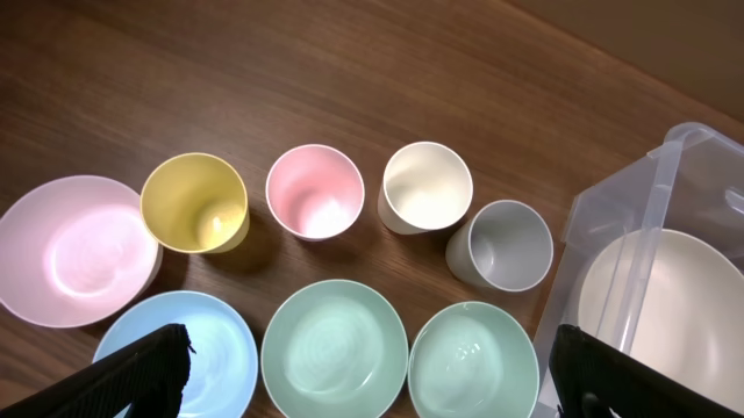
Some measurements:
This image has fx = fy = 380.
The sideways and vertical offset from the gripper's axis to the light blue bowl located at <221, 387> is 13.1 centimeters left and 20.9 centimeters down.
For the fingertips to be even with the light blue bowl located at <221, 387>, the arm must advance 15.4 centimeters.
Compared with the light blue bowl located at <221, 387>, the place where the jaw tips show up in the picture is higher.
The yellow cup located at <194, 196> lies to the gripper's left.
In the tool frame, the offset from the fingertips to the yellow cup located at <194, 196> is 16.0 centimeters left, 6.6 centimeters down and 23.8 centimeters forward.
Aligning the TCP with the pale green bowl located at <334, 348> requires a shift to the left.
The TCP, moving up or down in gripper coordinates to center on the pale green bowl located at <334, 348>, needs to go 19.6 centimeters down.
